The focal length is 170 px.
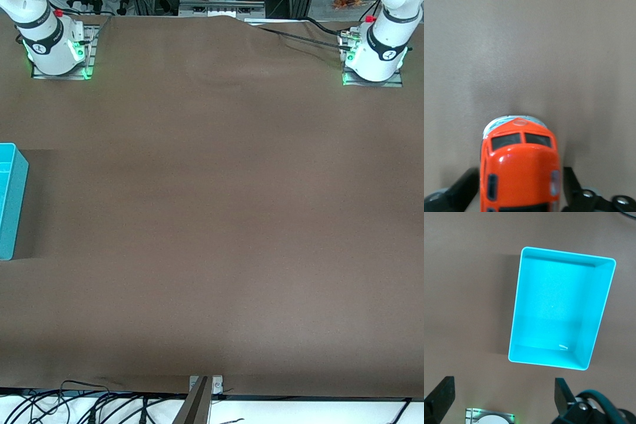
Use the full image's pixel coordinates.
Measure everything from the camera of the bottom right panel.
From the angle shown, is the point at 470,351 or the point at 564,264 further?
the point at 470,351

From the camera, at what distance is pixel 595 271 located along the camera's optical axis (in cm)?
54.0

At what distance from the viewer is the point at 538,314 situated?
57.4 centimetres

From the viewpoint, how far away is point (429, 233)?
1.606 feet

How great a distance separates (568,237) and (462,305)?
39.2 centimetres

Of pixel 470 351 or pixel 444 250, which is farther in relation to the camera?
pixel 470 351

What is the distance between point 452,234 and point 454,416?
0.683 metres

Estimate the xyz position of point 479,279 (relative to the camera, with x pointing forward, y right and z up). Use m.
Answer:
(0.534, -0.160, 0.122)

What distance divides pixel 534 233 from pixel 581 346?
381 mm

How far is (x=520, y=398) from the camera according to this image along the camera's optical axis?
66.1cm

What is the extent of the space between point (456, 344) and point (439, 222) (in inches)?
15.50

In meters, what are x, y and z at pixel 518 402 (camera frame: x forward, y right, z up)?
(0.666, -0.045, -0.333)

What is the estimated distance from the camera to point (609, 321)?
59.3cm

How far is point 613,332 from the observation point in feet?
1.985

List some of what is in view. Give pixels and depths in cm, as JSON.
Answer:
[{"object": "blue box", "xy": [562, 306], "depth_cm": 57.1}]

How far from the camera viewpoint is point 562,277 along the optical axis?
0.546m

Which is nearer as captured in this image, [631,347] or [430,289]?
[430,289]

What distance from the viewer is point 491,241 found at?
0.506 meters
